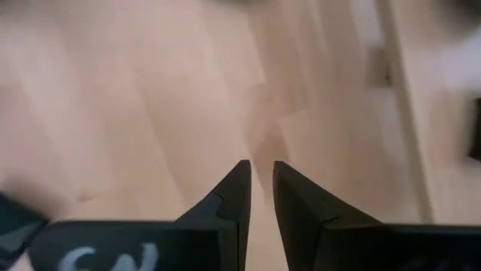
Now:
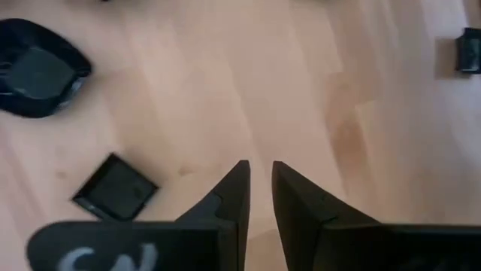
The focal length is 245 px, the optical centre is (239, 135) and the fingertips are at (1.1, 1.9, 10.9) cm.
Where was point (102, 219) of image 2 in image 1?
out of view
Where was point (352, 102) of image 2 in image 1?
[275, 114]
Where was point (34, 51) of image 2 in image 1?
out of view
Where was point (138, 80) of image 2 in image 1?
[18, 98]
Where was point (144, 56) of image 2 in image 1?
[23, 69]
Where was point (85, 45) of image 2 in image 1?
out of view
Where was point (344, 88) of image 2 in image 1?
[267, 100]
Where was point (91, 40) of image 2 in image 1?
out of view
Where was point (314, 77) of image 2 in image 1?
[233, 89]
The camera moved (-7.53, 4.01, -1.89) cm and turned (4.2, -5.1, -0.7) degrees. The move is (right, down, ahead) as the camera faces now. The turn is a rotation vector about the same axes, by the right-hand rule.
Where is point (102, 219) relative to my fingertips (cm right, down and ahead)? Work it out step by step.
In image 1: out of view, so can't triangulate
Estimated depth ≈ 25.5 cm
Right of the camera ≈ -14.4 cm
Down from the camera ≈ 8.8 cm
Offset = (right, down, depth) - fingertips = (-14.4, 8.8, 25.5) - (1.1, 1.9, 10.9) = (-15.5, 6.9, 14.6) cm
Would closing now pinch that exact spot? no
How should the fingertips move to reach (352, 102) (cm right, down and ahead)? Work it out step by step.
In image 1: (275, 114)
Lens distortion: small
With the camera's turn undone = (275, 114) rotated by (-4.2, 5.1, 0.7) degrees = (298, 132)
Parallax in x = 298 - 352 = -54 px
Pixels from centre = 298 - 239 = 59 px
Depth = (focal length × move right - pixels from centre × move ahead) / parallax = (245 × (-7.53) - 59 × (-1.89)) / (-54) = (-1844.85 - (-111.51)) / (-54) = -1733.34 / (-54) = 32.1 cm
Right of the camera = (x - centre x) × depth / focal length = (352 - 239) × 32.1 / 245 = 14.8 cm
Down from the camera = (y - centre y) × depth / focal length = (102 - 135) × 32.1 / 245 = -4.3 cm
Offset = (right, down, depth) - fingertips = (14.8, -4.3, 32.1) - (1.1, 1.9, 10.9) = (13.7, -6.2, 21.2) cm
Would closing now pinch that exact spot? no
